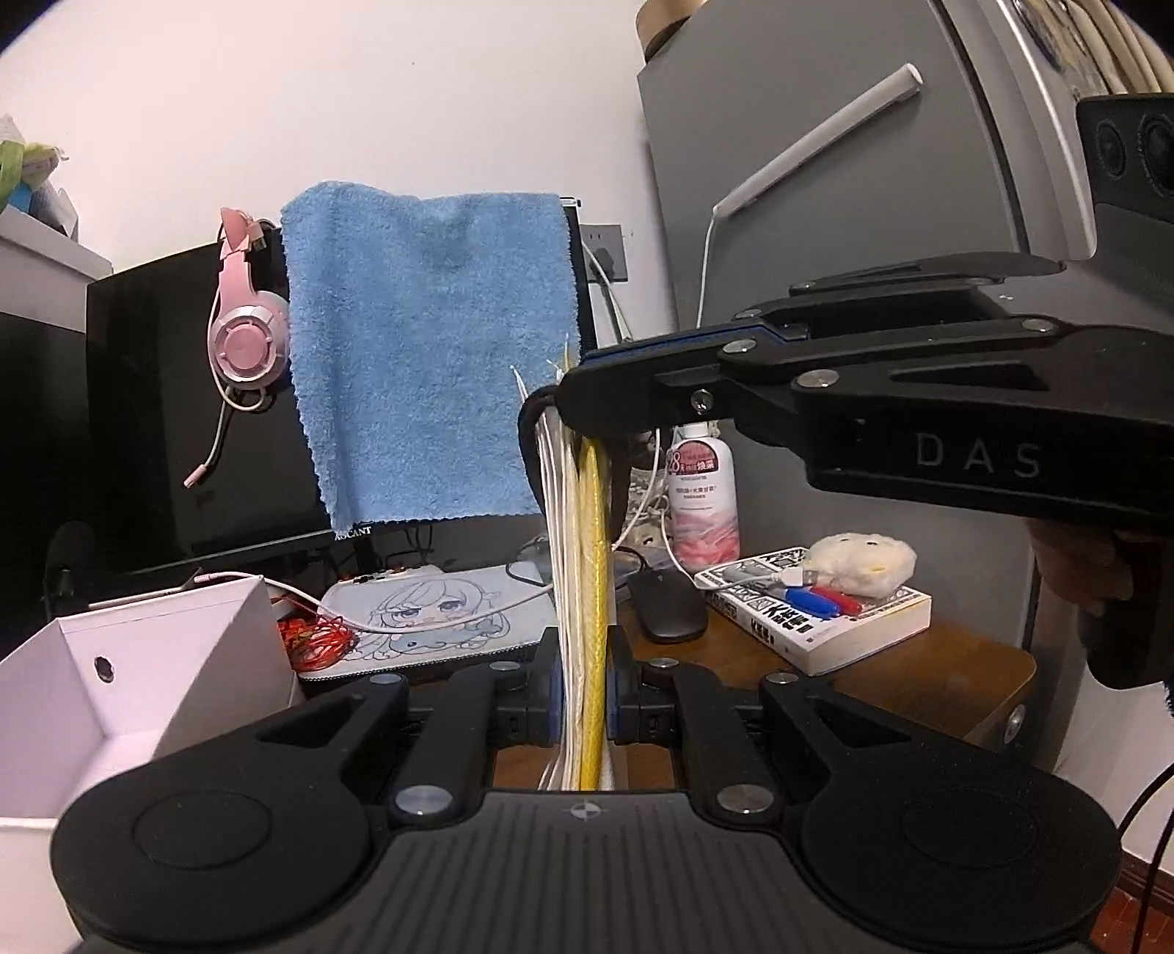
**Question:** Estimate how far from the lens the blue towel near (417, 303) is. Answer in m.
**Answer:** The camera is 0.518 m from the blue towel near (417, 303).

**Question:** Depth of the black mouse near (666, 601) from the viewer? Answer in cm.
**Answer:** Somewhere near 45.5 cm.

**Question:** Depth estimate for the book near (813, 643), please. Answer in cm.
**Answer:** The camera is 34.0 cm from the book near (813, 643).

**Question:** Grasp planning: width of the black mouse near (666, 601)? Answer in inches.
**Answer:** About 2.4 in, judging by the image.

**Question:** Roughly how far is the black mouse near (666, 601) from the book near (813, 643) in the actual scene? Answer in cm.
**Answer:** Straight line: 14.4 cm.

